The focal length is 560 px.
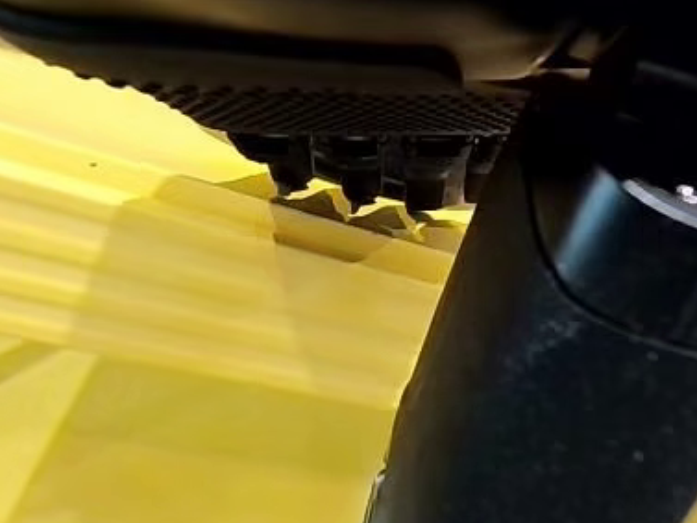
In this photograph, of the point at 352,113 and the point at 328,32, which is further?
the point at 352,113

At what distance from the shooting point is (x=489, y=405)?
0.069 metres

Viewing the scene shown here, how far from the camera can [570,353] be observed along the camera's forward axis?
61 millimetres

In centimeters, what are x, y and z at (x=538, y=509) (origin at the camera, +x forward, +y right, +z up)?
(6.8, 2.3, -3.0)

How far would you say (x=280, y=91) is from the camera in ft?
0.242

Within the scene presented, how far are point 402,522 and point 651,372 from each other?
1.73 inches

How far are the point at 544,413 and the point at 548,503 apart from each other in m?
0.012

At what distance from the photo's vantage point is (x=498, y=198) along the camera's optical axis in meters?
0.068

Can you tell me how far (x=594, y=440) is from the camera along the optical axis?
0.063 meters

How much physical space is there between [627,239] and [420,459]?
0.044 metres

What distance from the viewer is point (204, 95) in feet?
0.253

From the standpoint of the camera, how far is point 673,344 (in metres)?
0.056

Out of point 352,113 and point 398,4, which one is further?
point 352,113

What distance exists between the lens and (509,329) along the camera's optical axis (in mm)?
65

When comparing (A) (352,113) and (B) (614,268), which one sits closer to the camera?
(B) (614,268)

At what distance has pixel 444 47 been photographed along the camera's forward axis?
5.9cm

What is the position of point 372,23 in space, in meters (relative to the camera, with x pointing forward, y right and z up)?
(0.056, 0.002, 0.024)

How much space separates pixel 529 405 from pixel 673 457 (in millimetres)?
16

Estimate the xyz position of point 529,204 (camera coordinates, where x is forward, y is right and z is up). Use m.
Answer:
(0.062, 0.021, 0.007)
